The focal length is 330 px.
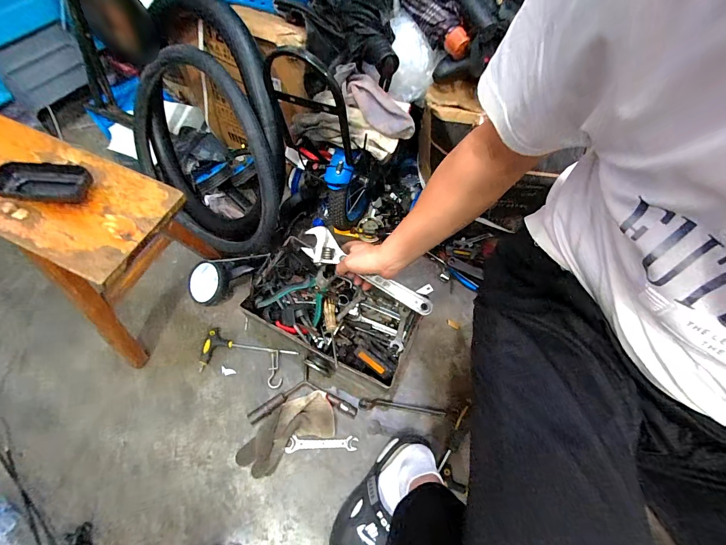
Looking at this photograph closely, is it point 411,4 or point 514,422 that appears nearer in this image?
point 514,422

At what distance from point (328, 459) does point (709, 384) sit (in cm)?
60.2

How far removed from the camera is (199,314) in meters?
0.78

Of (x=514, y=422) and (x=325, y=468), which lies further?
(x=325, y=468)

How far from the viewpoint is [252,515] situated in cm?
61.0

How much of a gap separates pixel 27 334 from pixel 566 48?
1067mm

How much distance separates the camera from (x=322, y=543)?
0.60 metres

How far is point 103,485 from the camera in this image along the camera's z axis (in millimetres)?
609

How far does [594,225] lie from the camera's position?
0.30 m

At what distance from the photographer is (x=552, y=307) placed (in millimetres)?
328

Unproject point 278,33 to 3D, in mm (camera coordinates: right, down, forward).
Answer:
(-167, -472, 642)

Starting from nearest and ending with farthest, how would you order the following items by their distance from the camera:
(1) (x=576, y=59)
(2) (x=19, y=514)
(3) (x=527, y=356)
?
(1) (x=576, y=59), (3) (x=527, y=356), (2) (x=19, y=514)

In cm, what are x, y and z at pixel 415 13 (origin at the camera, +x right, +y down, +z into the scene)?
(9.3, -45.6, 57.5)

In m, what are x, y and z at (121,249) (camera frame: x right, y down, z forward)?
(-0.302, -0.029, 0.408)

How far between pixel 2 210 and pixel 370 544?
2.374 feet

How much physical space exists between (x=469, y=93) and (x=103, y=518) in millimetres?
1051

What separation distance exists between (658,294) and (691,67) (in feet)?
0.48

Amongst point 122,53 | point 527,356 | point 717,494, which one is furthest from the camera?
point 122,53

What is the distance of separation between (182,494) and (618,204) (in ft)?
2.63

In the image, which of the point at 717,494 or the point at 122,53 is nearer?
the point at 717,494

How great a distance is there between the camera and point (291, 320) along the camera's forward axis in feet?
2.29

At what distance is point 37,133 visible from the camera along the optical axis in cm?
48.4

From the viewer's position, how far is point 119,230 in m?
0.42
